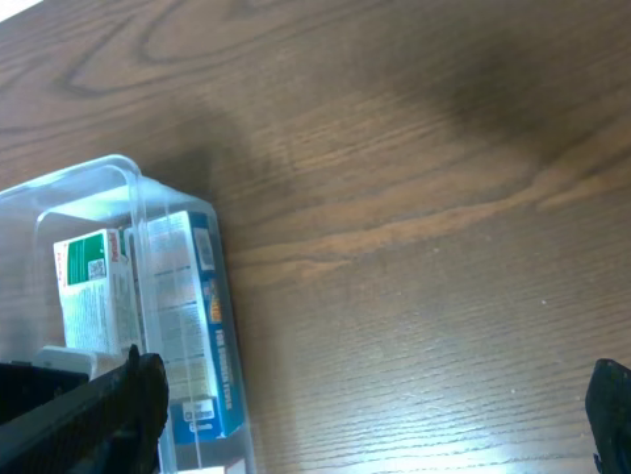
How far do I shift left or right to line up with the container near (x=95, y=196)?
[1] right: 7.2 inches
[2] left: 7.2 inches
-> 2
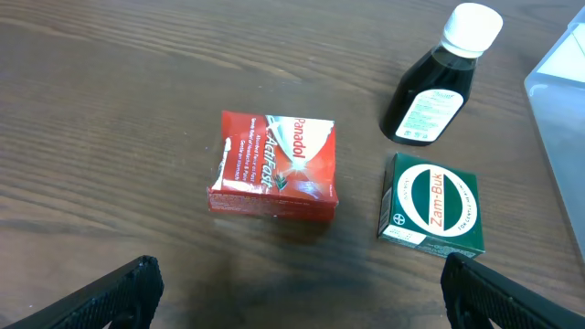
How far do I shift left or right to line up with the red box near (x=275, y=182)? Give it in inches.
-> left: 0.5 inches
